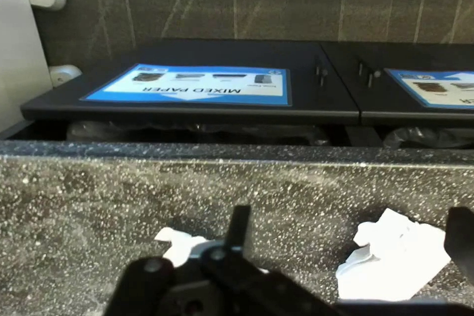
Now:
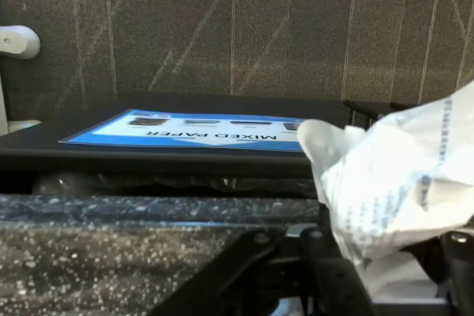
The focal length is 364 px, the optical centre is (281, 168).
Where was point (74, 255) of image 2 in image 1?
[82, 174]
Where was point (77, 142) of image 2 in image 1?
[92, 99]
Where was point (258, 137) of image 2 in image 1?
[225, 91]
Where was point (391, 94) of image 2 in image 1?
[387, 32]
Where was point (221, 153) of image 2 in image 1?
[193, 106]
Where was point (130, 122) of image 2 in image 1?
[133, 78]
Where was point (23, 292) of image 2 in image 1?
[60, 192]
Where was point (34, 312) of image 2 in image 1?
[67, 202]
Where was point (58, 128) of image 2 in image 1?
[81, 85]
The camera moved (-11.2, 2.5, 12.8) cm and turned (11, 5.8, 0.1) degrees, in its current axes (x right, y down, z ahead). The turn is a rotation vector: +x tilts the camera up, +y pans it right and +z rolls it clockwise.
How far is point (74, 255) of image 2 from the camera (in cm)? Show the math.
In image 1: (82, 174)
Lens distortion: small
Corrected for the turn = (82, 174) rotated by (-11, -5.8, -0.1) degrees = (26, 248)
Shift in x = 26 - 74 = -48 px
Pixels from centre = 26 - 281 = -255 px
Depth = (focal length * move right - pixels from centre * move ahead) / shift = (364 * (-11.2) - (-255) * 12.8) / (-48) = (-4076.8 - (-3264)) / (-48) = -812.8 / (-48) = 16.9 cm
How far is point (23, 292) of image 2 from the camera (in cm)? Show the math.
In image 1: (60, 192)
Lens distortion: small
Corrected for the turn = (60, 192) rotated by (-11, -5.8, -0.1) degrees = (-3, 269)
Shift in x = -3 - 23 = -26 px
Pixels from centre = -3 - 281 = -284 px
Depth = (focal length * move right - pixels from centre * move ahead) / shift = (364 * (-11.2) - (-284) * 12.8) / (-26) = (-4076.8 - (-3635.2)) / (-26) = -441.6 / (-26) = 17.0 cm
